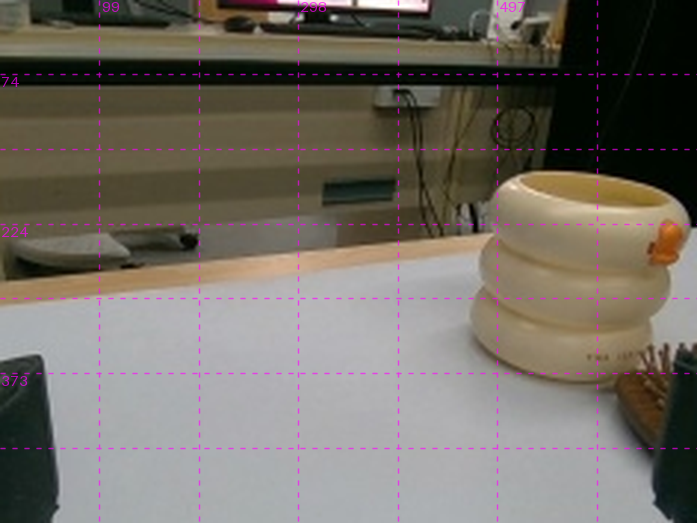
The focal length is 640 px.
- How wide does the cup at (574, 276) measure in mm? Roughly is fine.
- 98 millimetres
